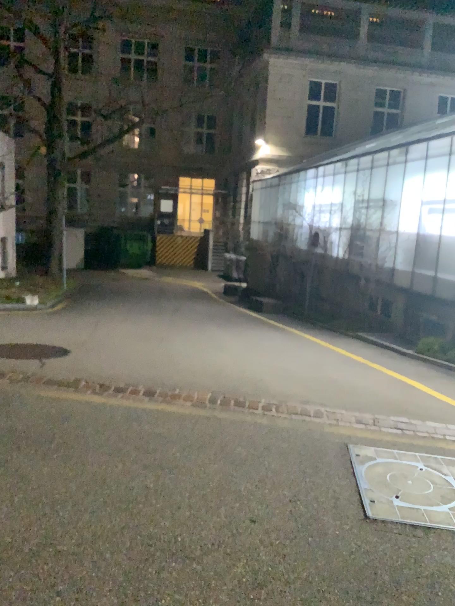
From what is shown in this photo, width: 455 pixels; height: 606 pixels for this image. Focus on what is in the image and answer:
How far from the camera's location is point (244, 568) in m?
2.57

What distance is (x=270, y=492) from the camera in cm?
331

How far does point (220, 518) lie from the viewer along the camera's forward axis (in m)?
2.97

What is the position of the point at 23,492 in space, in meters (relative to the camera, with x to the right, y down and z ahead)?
(-1.21, 1.17, 3.03)

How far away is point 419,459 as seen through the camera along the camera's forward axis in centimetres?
397

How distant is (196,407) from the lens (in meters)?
4.73

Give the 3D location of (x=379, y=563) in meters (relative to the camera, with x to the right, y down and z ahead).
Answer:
(0.81, 1.41, 2.69)

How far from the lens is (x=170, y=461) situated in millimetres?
3607

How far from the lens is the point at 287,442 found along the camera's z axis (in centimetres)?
412

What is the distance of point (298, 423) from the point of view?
14.9 feet

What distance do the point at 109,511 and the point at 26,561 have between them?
1.78ft

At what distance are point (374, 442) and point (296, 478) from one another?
105 cm

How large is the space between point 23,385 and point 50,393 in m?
0.32

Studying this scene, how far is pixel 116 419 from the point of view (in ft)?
14.0

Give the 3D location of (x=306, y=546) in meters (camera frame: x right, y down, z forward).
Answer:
(0.43, 1.37, 2.77)
